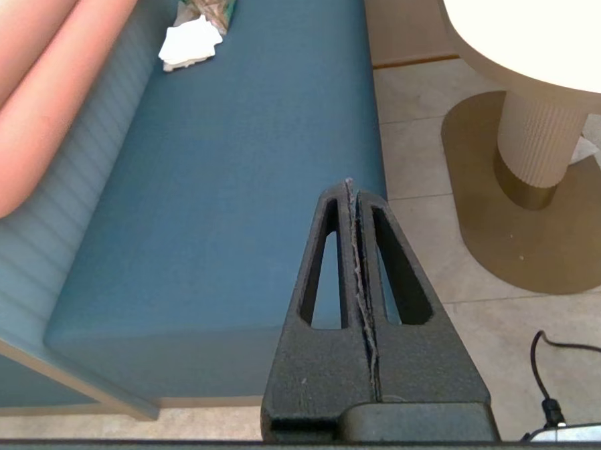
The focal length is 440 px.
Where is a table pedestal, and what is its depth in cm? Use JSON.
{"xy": [539, 150], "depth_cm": 99.5}
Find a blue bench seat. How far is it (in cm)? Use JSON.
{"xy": [227, 190], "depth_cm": 77.9}
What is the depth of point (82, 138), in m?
0.831
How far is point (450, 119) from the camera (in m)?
1.364
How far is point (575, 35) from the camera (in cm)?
39.8
